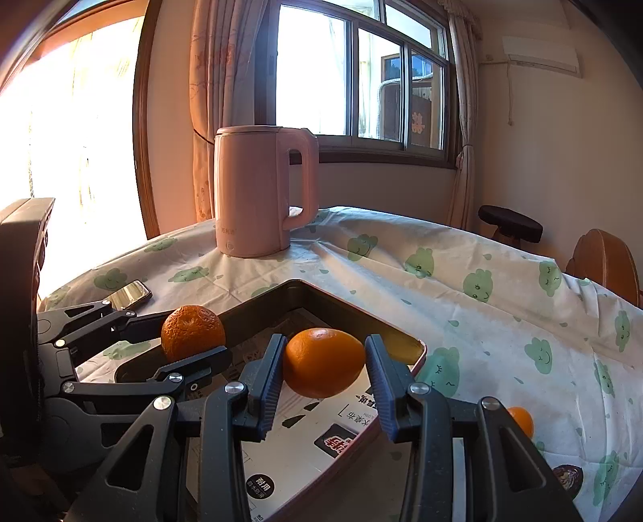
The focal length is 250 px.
closer one? the point at x=316, y=115 / the point at x=214, y=356
(A) the point at x=214, y=356
(B) the point at x=316, y=115
Answer: A
What's the straight distance from the point at x=496, y=152 over to the point at x=316, y=115?
(A) 422.9 cm
(B) 114.9 cm
(C) 177.4 cm
(D) 273.9 cm
Answer: C
From the camera, how far is the point at x=234, y=118?
(A) 77.8 cm
(B) 127.9 cm
Answer: A
Can you tell if the point at x=496, y=152 is closer to the camera than the point at x=275, y=114?
(A) No
(B) Yes
Answer: A
How far does the point at x=203, y=252 lie from the point of view of this shot?
(A) 62.2 cm
(B) 41.0 cm
Answer: B
Can you measure the point at x=234, y=118 to the point at x=203, y=252?
(A) 70.0 cm
(B) 42.2 cm
Answer: A
